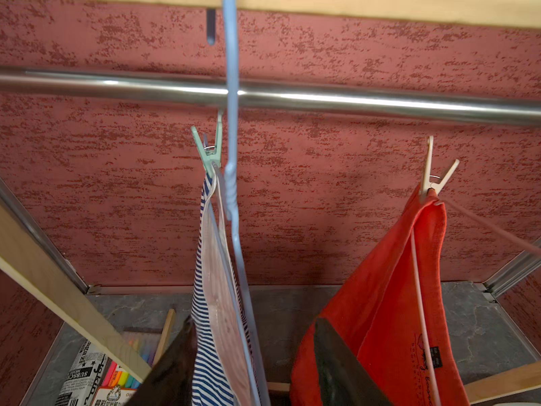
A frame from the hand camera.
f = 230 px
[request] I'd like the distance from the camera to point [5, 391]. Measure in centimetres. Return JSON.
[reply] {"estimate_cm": 41.1}
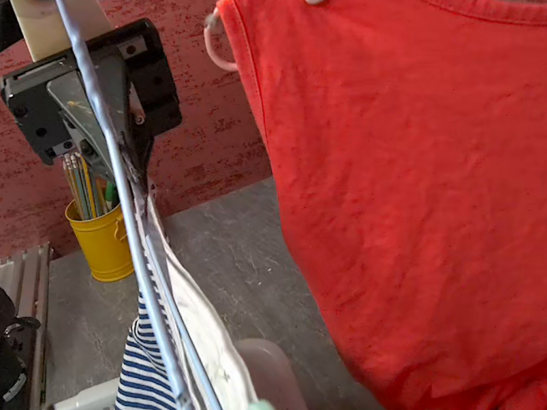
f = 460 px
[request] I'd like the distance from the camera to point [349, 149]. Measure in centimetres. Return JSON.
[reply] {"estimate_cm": 29.2}
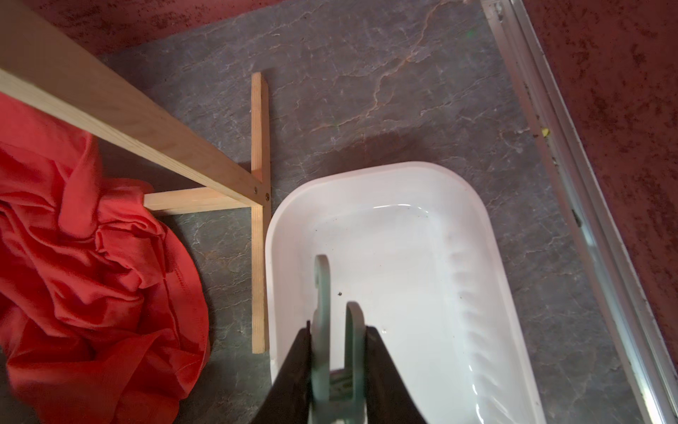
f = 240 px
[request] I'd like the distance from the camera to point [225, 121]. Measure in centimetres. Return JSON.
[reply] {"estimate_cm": 29.1}
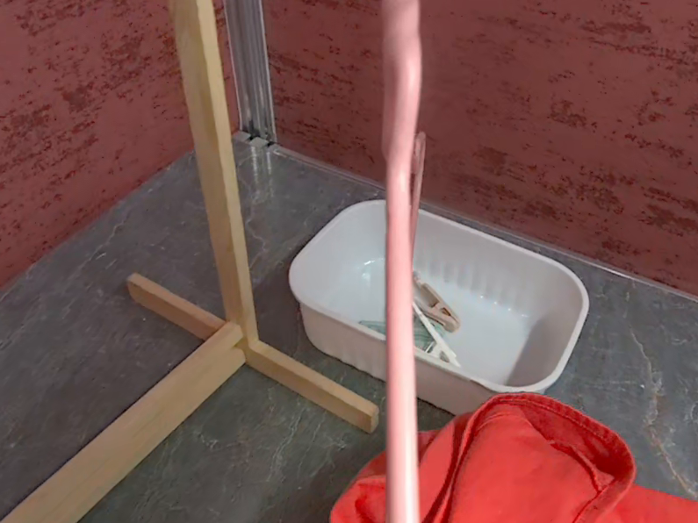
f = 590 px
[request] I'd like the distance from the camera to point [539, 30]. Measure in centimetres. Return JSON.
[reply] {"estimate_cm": 62.8}
